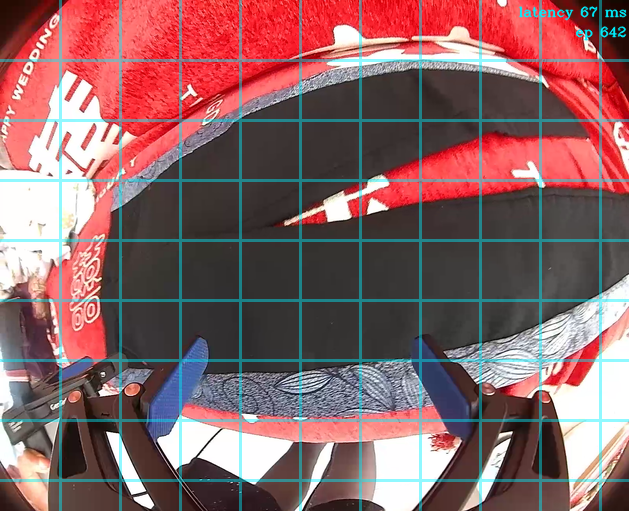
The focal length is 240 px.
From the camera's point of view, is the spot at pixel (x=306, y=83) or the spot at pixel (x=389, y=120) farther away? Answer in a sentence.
In this photo, of the spot at pixel (x=389, y=120) and the spot at pixel (x=306, y=83), the more distant one is the spot at pixel (x=306, y=83).

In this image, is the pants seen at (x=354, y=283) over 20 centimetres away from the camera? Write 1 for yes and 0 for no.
0

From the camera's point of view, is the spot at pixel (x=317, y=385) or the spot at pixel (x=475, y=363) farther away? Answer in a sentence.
Between the spot at pixel (x=475, y=363) and the spot at pixel (x=317, y=385), the greater distance from the camera belongs to the spot at pixel (x=317, y=385).

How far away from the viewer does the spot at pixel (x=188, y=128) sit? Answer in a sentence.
The estimated depth of the spot at pixel (x=188, y=128) from the camera is 25.0 centimetres.

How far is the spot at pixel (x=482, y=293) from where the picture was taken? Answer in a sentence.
Along the camera's viewing axis, the spot at pixel (x=482, y=293) is 13.0 centimetres out.

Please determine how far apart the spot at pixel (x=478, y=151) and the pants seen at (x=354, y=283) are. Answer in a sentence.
The actual distance between the spot at pixel (x=478, y=151) and the pants seen at (x=354, y=283) is close to 15.4 centimetres.

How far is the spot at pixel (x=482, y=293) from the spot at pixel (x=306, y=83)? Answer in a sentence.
In the real scene, the spot at pixel (x=482, y=293) and the spot at pixel (x=306, y=83) are separated by 24.7 centimetres, point to point.

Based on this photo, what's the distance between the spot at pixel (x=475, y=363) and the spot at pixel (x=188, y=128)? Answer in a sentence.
The segment joining the spot at pixel (x=475, y=363) and the spot at pixel (x=188, y=128) has a length of 39.2 centimetres.

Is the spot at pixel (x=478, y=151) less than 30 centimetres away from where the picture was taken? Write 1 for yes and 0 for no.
1

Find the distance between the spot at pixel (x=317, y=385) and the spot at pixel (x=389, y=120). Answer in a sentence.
The estimated distance from the spot at pixel (x=389, y=120) to the spot at pixel (x=317, y=385) is 21.8 centimetres.

